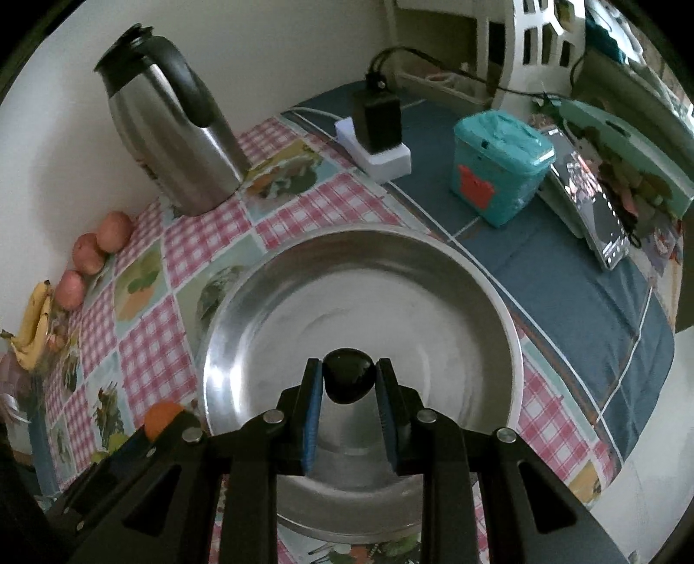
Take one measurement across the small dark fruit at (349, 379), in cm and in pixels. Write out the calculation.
Real size ≈ 2.6 cm
Edges: (347, 348), (352, 403)
Apparent size = √((352 - 347)² + (403 - 348)²) = 55 px
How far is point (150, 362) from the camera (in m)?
0.236
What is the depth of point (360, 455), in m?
0.171
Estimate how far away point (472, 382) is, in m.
0.173
